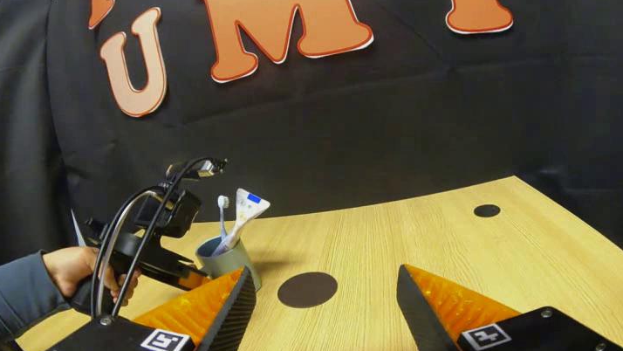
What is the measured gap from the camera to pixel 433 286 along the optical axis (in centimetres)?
11.6

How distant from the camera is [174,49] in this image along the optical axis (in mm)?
565

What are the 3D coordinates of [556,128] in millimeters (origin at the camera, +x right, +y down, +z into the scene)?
(568, -107, 454)

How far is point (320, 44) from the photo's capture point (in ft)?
1.64

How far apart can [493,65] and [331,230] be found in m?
0.51

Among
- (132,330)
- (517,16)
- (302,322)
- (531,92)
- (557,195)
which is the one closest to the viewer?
(132,330)

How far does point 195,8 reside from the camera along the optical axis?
50.9 cm

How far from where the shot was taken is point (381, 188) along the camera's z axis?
61.6 centimetres

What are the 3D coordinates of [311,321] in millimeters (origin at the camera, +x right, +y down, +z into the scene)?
(-1, 213, 313)

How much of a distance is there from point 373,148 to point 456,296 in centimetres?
49.7

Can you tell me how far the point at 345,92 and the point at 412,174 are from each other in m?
0.25

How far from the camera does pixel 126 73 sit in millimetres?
625

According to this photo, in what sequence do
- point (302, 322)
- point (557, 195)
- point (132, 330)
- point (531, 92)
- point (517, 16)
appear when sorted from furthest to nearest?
point (557, 195), point (531, 92), point (517, 16), point (302, 322), point (132, 330)

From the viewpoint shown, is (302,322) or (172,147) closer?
(302,322)

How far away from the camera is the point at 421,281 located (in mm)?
122

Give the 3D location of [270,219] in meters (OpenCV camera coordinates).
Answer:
(-0.100, 0.124, 0.677)

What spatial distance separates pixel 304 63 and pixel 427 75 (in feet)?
0.82

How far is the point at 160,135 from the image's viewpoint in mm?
681

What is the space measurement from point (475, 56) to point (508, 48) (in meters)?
0.08

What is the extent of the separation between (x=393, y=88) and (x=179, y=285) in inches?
21.13

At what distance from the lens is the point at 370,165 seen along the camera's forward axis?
0.60m

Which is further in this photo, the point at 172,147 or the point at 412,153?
the point at 172,147

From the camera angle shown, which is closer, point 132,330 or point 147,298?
point 132,330
